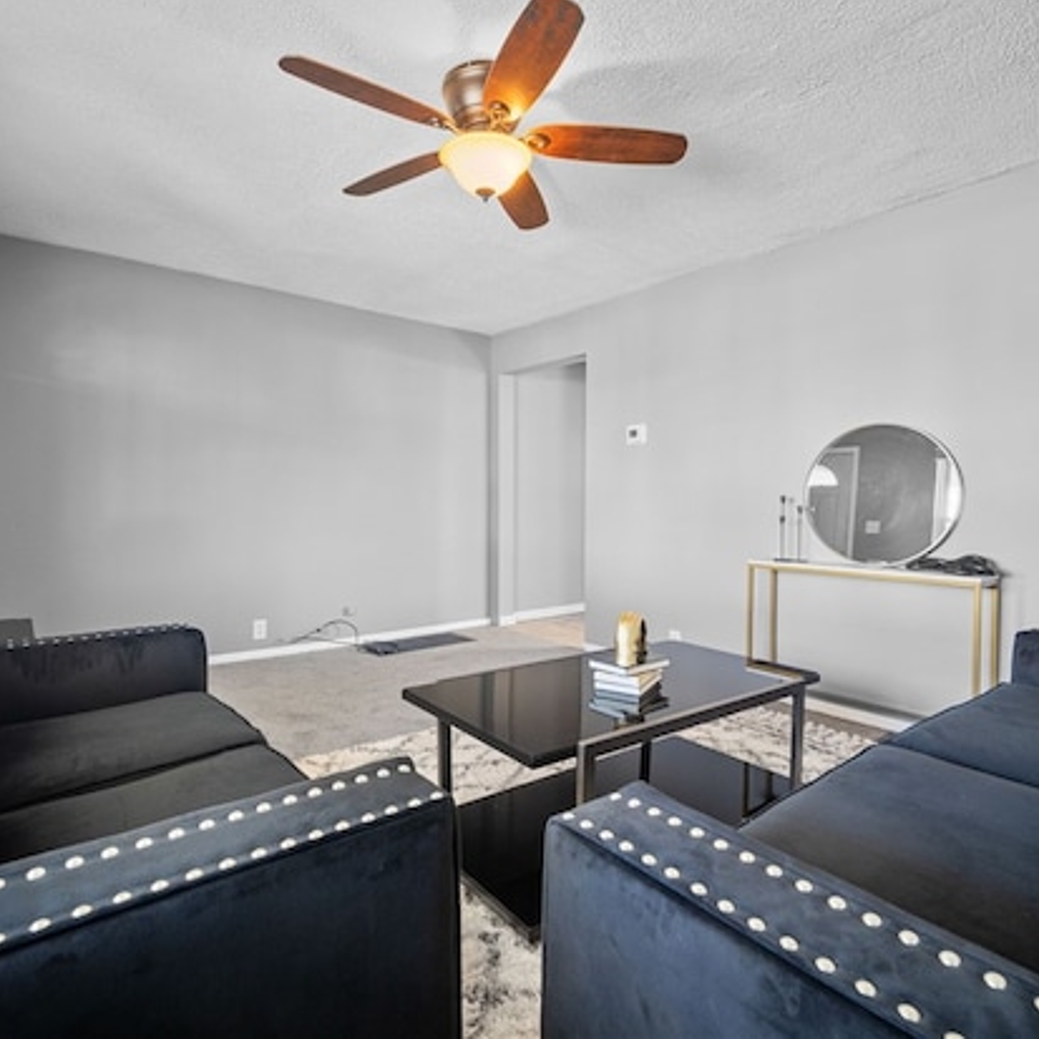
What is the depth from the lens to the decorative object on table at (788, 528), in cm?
342.4
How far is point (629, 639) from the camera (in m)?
1.94
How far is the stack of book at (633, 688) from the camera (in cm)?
179.8
